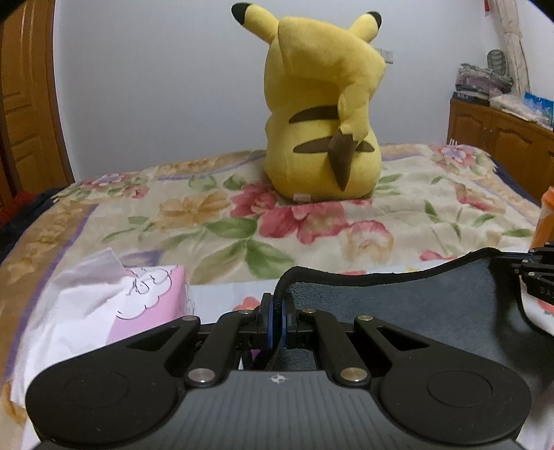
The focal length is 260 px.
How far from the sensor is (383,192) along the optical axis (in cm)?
49.6

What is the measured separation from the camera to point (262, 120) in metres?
1.316

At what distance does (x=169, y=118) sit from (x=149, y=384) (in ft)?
4.906

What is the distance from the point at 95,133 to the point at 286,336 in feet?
5.564

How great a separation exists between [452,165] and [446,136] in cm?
116.8

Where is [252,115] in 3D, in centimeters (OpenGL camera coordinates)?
(-14.8, 67.8, -129.4)

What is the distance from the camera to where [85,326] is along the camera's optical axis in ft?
0.438

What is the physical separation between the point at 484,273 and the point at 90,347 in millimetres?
357

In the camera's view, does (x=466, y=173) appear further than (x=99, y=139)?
No

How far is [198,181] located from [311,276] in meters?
0.487

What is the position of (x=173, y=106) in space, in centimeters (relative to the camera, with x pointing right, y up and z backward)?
(-58.5, 73.1, -119.7)

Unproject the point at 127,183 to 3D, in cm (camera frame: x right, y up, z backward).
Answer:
(-39.2, 14.3, -57.0)

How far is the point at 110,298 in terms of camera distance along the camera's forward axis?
0.162 m

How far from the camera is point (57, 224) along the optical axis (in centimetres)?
38.0

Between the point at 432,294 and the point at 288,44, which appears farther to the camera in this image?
the point at 288,44

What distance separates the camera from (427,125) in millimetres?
1426

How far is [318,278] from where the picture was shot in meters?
0.181

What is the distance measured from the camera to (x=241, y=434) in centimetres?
4.0

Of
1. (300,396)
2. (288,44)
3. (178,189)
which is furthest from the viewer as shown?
(178,189)

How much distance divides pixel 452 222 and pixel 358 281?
32.5 centimetres

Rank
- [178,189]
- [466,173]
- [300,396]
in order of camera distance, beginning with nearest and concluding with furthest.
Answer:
[300,396], [178,189], [466,173]

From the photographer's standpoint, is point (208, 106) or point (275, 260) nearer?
point (275, 260)

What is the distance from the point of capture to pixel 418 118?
1.396 metres
